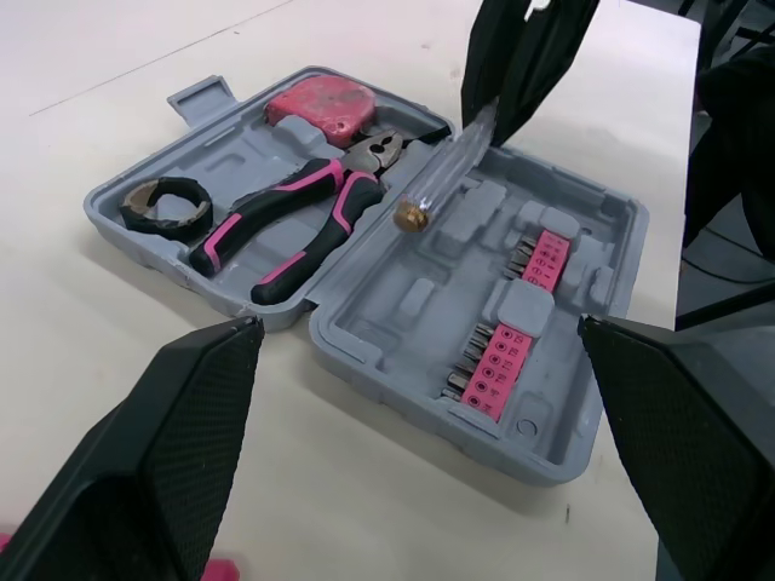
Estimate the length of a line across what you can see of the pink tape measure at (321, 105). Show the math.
Real size ≈ 6.3 cm
Edges: (280, 92), (370, 122)
Size in the image = √((370 - 280)² + (122 - 92)²) = 95 px
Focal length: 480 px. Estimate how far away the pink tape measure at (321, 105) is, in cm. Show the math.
Depth = focal length × real size / size in the image = 480 × 6.3 / 95 = 31.8 cm
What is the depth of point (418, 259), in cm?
23.9
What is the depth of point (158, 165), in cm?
25.4
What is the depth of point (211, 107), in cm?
28.8
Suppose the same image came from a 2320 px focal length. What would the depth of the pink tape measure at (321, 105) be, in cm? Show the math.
Depth = focal length × real size / size in the image = 2320 × 6.3 / 95 = 153.9 cm
